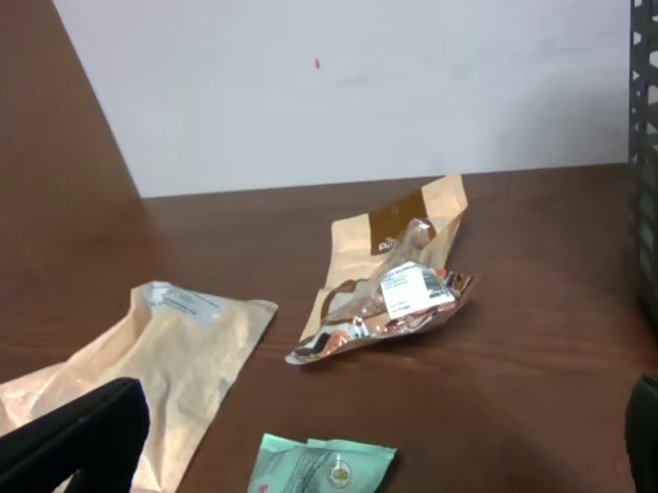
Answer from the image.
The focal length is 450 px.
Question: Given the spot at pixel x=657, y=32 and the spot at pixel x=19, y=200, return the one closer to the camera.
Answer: The spot at pixel x=657, y=32.

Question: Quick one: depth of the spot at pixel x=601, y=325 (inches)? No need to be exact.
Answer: 13 inches.

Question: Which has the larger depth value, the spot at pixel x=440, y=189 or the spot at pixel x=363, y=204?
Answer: The spot at pixel x=363, y=204.

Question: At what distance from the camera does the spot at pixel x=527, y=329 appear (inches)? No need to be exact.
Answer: 13 inches.

